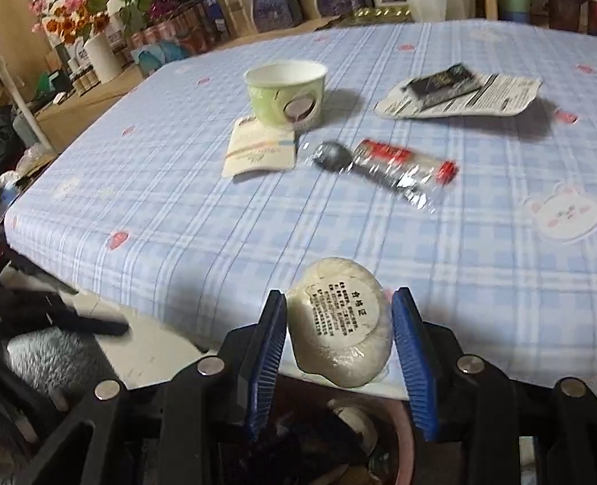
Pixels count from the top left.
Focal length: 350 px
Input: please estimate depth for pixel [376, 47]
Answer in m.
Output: 0.463 m
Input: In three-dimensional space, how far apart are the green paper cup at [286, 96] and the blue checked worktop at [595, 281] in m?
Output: 0.285 m
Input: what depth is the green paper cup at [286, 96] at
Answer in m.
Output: 0.297 m
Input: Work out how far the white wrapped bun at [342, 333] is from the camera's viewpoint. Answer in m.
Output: 0.115 m
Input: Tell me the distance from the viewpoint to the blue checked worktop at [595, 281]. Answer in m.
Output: 0.154 m
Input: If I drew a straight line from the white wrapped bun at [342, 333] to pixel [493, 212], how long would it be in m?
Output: 0.161 m
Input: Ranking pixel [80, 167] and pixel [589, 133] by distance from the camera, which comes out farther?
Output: pixel [80, 167]
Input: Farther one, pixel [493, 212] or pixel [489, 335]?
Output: pixel [493, 212]
